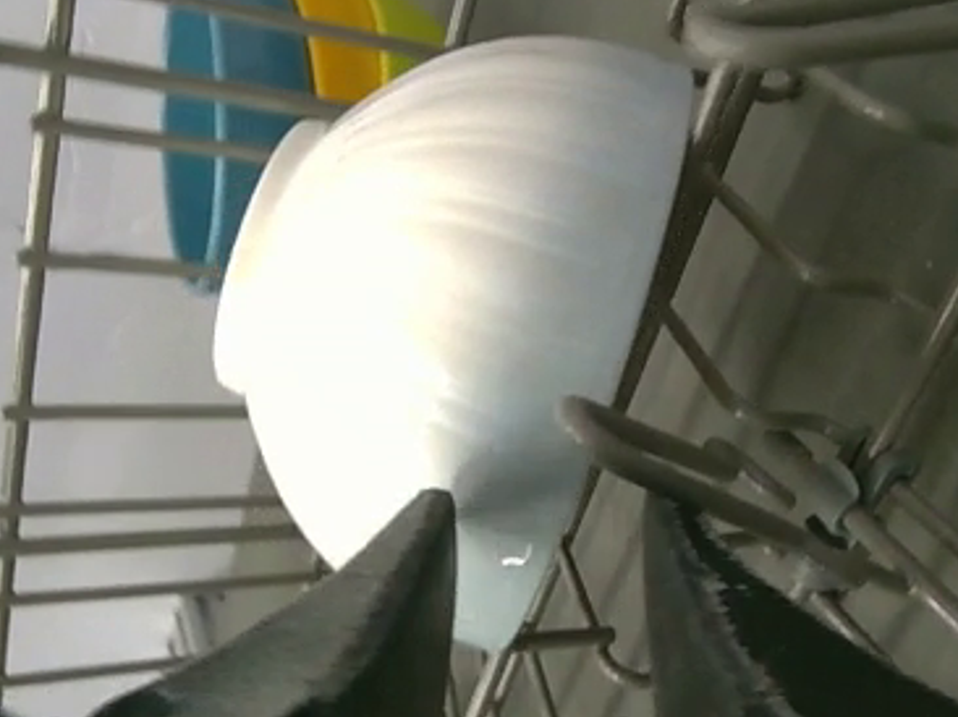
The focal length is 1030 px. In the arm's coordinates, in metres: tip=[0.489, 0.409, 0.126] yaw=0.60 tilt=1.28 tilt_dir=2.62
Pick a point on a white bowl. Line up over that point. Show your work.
White bowl: at (446, 257)
Going straight down, the gripper lands at: (550, 509)
Error right in the picture ≈ -0.002 m
Error up in the picture ≈ 0.036 m
Picture right, in the arm's axes = (cos(yaw), sin(yaw)) = (cos(0.60), sin(0.60)) = (0.825, 0.565)
Picture up, in the arm's axes = (-sin(yaw), cos(yaw)) = (-0.565, 0.825)
Move = error right · picture right + error up · picture up = -0.002 · (0.825, 0.565) + 0.036 · (-0.565, 0.825) = (-0.022, 0.029) m
New position = tip + move = (0.489, 0.409) + (-0.022, 0.029) = (0.467, 0.438) m
Length of the move = √((-0.022)² + 0.029²) = 0.036 m
Already lined up (within 0.02 m)? 0.036 ≥ 0.02, so no
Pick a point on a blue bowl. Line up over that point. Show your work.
Blue bowl: at (270, 61)
Going straight down, the gripper lands at: (550, 509)
Error right in the picture ≈ -0.174 m
Error up in the picture ≈ 0.144 m
Picture right, in the arm's axes = (cos(yaw), sin(yaw)) = (cos(0.60), sin(0.60)) = (0.825, 0.565)
Picture up, in the arm's axes = (-sin(yaw), cos(yaw)) = (-0.565, 0.825)
Move = error right · picture right + error up · picture up = -0.174 · (0.825, 0.565) + 0.144 · (-0.565, 0.825) = (-0.225, 0.020) m
New position = tip + move = (0.489, 0.409) + (-0.225, 0.020) = (0.264, 0.429) m
Length of the move = √((-0.225)² + 0.020²) = 0.226 m
Already lined up (within 0.02 m)? 0.226 ≥ 0.02, so no
